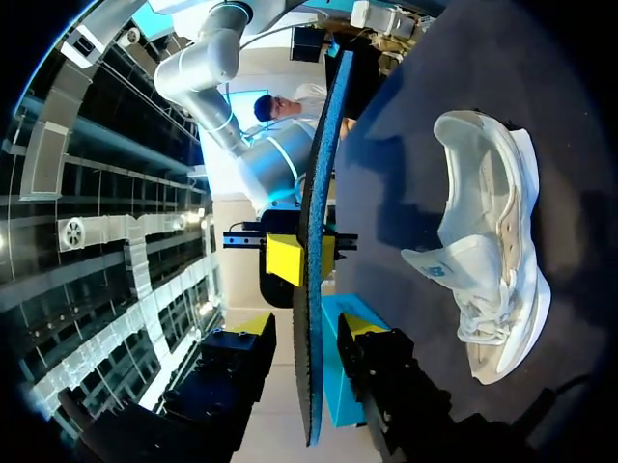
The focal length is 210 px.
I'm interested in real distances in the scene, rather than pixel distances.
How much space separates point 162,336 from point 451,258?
5.935 meters

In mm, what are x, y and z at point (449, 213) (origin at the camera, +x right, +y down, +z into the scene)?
(136, -22, 161)

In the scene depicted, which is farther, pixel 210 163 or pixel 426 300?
pixel 210 163

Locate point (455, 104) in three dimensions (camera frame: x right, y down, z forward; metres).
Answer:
(0.232, -0.206, 0.205)

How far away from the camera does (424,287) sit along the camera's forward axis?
33.0cm

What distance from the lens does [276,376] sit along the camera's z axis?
1.889m

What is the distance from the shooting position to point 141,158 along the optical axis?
11.429ft

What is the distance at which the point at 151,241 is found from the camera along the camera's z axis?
3953 mm

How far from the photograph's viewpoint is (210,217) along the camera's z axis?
5961 millimetres

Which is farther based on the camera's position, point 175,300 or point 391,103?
point 175,300

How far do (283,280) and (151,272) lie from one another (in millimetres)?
5415

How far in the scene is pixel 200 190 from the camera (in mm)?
5814

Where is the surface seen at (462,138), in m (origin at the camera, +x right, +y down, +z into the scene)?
(0.147, -0.093, 0.136)

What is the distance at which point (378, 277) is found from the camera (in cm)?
54.1

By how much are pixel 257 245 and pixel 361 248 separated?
1.745 ft

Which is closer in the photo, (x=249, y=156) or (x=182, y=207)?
(x=249, y=156)

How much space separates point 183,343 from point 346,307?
631.2cm

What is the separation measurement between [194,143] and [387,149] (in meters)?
6.522

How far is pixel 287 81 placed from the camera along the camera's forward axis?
189.3 cm

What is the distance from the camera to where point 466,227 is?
0.163 m

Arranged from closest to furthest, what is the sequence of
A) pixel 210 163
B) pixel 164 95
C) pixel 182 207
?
pixel 164 95, pixel 210 163, pixel 182 207

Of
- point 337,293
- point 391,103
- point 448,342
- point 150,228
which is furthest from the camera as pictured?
point 150,228
